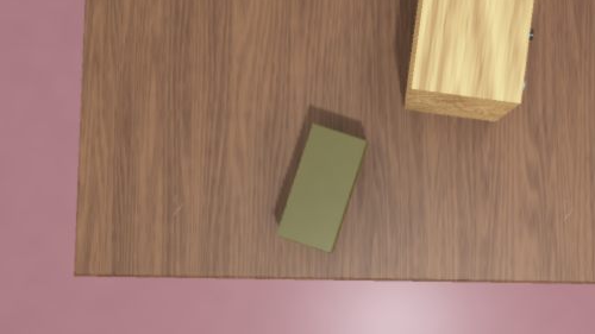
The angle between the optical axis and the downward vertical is 5 deg.
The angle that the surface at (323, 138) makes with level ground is 0 deg.
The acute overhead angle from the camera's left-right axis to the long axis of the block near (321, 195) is 72 deg.
